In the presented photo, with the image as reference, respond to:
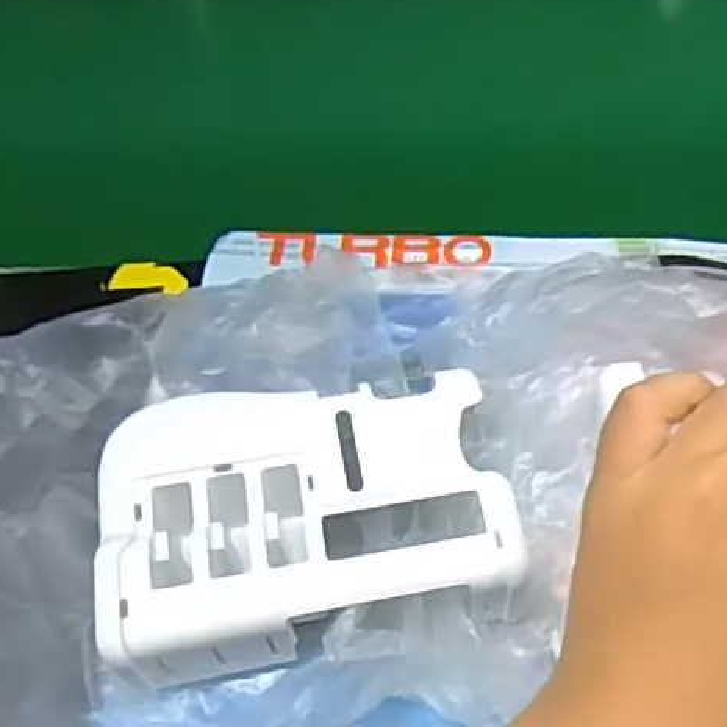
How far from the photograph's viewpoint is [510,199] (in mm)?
2054

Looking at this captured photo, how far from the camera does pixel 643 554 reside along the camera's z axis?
23.6 cm

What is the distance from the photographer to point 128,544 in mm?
398

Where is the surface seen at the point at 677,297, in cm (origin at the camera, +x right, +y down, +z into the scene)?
(15.7, -3.2, 43.9)

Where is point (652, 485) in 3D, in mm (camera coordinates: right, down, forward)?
(81, 34, 242)

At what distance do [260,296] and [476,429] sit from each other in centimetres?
13.2

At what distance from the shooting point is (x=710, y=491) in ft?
0.745

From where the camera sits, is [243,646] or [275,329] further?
[275,329]

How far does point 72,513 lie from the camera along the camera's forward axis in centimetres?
48.5

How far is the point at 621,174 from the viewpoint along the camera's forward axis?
195.4cm

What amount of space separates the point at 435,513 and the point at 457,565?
0.152ft

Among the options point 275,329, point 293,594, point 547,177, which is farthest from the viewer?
point 547,177

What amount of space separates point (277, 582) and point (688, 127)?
170.4cm

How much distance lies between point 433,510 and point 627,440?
0.184m

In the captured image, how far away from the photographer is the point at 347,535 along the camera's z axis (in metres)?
0.441

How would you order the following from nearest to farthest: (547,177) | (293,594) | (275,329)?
(293,594) → (275,329) → (547,177)

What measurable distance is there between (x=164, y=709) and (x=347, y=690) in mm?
85

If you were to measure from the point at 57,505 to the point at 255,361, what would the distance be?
4.82 inches

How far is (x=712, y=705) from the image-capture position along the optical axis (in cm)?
21.0

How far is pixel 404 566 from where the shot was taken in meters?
0.386

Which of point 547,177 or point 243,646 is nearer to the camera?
point 243,646

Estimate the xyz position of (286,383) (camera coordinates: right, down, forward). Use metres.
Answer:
(-0.037, 0.014, 0.495)
